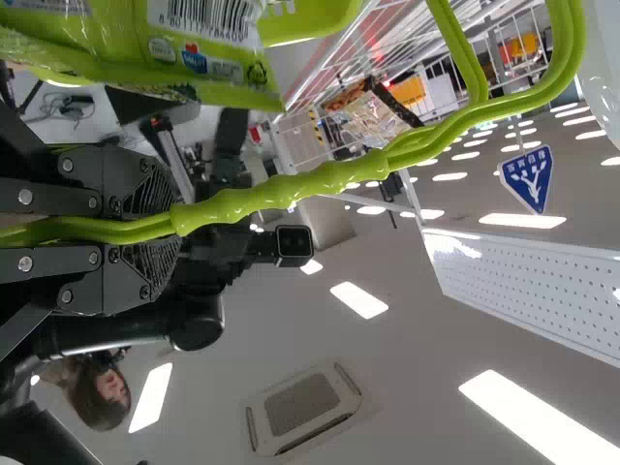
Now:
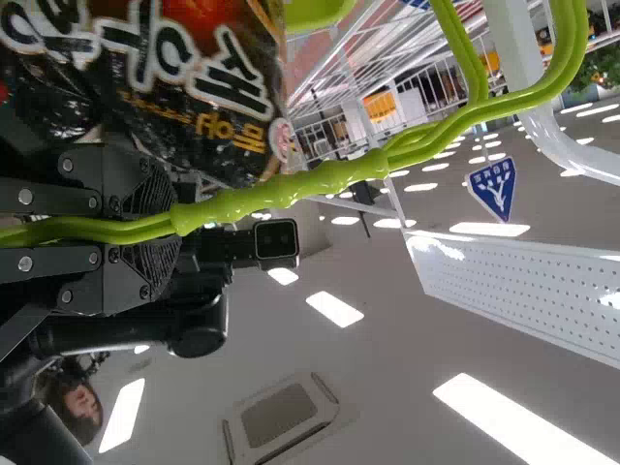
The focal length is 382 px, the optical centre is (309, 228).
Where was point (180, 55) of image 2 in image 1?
moved
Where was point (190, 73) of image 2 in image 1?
moved
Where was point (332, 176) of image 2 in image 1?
moved
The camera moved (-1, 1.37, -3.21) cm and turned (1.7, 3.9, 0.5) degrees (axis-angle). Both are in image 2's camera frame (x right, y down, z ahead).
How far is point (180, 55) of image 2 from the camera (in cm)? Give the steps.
Same point in image 1: it moved, so can't triangulate
Depth ≈ 18.8 cm
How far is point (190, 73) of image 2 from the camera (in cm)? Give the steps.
Same point in image 1: it moved, so can't triangulate
Depth ≈ 19.2 cm
